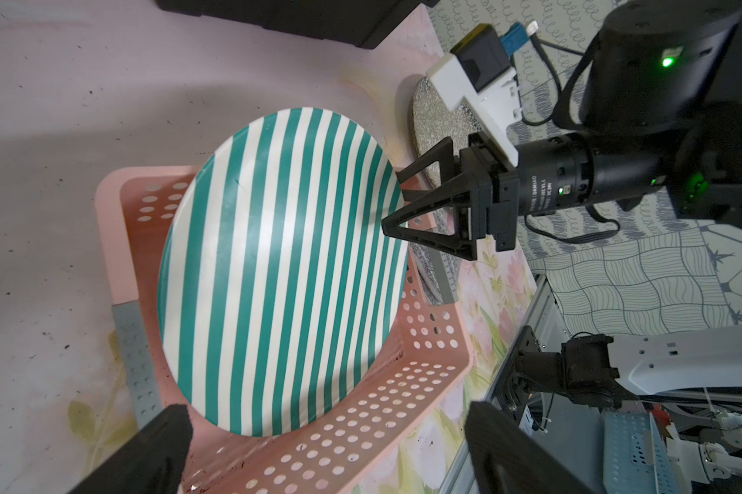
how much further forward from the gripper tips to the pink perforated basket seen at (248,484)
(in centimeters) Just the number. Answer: 5.4
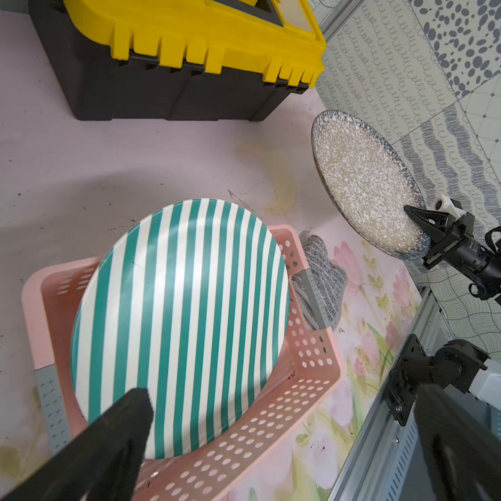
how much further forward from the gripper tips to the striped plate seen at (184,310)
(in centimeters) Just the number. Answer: 16.2
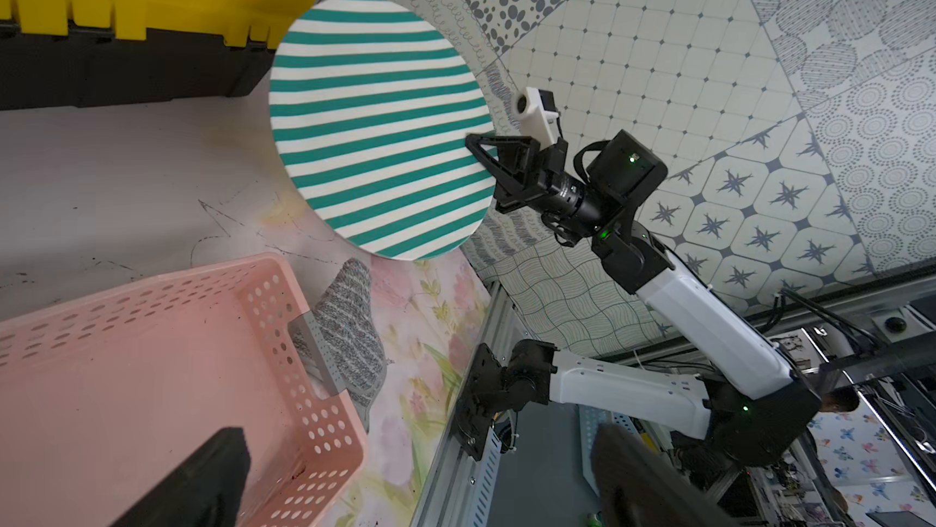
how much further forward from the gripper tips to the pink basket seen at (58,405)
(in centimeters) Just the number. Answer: 12.2
